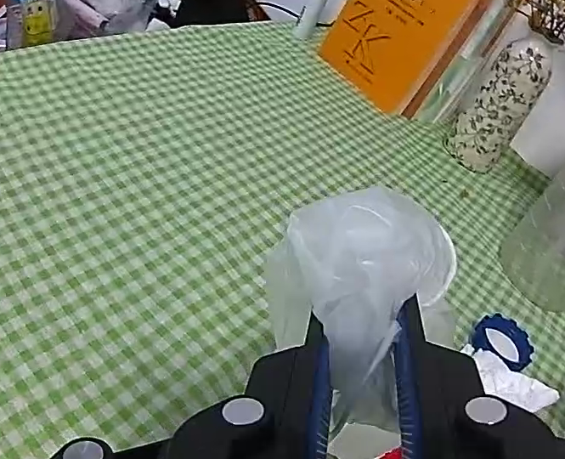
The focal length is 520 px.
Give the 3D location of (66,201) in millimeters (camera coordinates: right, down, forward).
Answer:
(-152, -16, 345)

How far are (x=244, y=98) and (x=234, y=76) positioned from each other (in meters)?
0.043

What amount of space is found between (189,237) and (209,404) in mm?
127

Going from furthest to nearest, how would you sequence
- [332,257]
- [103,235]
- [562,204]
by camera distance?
[562,204] > [103,235] > [332,257]

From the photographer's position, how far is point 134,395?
270mm

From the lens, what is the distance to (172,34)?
22.31 inches

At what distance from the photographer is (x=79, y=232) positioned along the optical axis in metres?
0.333

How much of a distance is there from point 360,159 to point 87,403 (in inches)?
14.51

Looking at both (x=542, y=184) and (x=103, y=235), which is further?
(x=542, y=184)

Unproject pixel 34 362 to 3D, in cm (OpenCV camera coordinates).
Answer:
(-13.7, 7.4, 25.8)

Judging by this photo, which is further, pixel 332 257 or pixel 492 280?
pixel 492 280

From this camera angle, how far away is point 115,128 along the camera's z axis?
0.419m

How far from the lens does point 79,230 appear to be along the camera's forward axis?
333mm

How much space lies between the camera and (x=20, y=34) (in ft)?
2.243

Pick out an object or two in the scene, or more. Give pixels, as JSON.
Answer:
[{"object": "clear plastic glove", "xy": [360, 265]}]

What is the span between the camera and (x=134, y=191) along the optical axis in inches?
14.89

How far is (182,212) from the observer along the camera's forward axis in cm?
38.3

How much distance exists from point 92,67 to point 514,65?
45.2 cm
